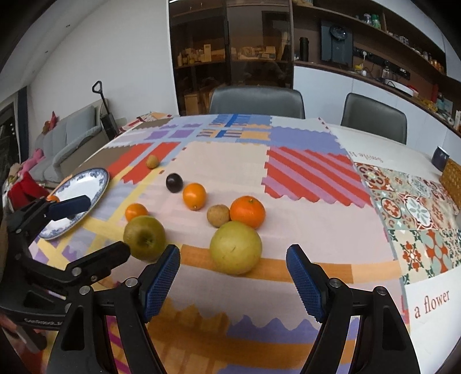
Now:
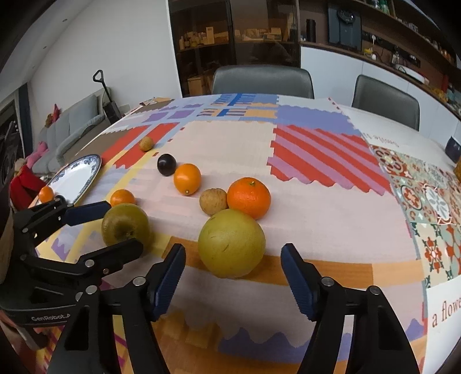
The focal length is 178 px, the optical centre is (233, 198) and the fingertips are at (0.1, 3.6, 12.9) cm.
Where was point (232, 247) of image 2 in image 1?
[237, 249]
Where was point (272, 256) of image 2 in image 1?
[267, 259]
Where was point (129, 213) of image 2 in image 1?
[149, 224]
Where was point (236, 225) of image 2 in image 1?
[240, 233]
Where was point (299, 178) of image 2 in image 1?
[289, 196]
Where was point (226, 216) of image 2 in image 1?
[232, 226]
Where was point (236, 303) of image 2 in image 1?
[239, 296]
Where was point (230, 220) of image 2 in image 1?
[235, 229]
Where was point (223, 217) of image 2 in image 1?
[230, 226]
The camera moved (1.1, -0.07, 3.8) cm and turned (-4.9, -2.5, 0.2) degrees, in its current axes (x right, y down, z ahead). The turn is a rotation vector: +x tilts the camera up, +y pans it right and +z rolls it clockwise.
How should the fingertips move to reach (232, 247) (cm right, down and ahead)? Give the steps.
Same point in image 1: (237, 249)
Lens distortion: small
With the camera's turn undone = (237, 249) rotated by (4.9, 2.5, -0.2) degrees = (245, 233)
Disparity in y = 233 - 247 = -14 px
Pixels from centre = 233 - 198 = 35 px
Depth = (focal length × move down - pixels from centre × move ahead) / disparity = (178 × (-0.07) - 35 × 3.8) / (-14) = (-12.46 - 133) / (-14) = -145.46 / (-14) = 10.4 cm
Right of the camera = (x - centre x) × depth / focal length = (232 - 233) × 10.4 / 178 = -0.1 cm
Down from the camera = (y - centre y) × depth / focal length = (247 - 198) × 10.4 / 178 = 2.9 cm
From the fingertips = (right, down, depth) - fingertips = (-0.1, 2.9, 10.4) - (0.1, 3.6, 12.9) = (-0.2, -0.7, -2.5) cm
Between the fingers? maybe
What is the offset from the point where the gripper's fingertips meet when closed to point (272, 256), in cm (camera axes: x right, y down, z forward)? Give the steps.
Same point in image 1: (267, 259)
Lens distortion: small
With the camera's turn undone = (267, 259) rotated by (4.9, 2.5, -0.2) degrees = (274, 243)
Disparity in y = 243 - 256 = -13 px
Pixels from centre = 243 - 198 = 45 px
Depth = (focal length × move down - pixels from centre × move ahead) / disparity = (178 × (-0.07) - 45 × 3.8) / (-13) = (-12.46 - 171) / (-13) = -183.46 / (-13) = 14.1 cm
Right of the camera ≈ 3.3 cm
Down from the camera ≈ 4.9 cm
From the fingertips = (right, down, depth) - fingertips = (3.3, 4.9, 14.1) - (0.1, 3.6, 12.9) = (3.2, 1.3, 1.2) cm
Between the fingers? maybe
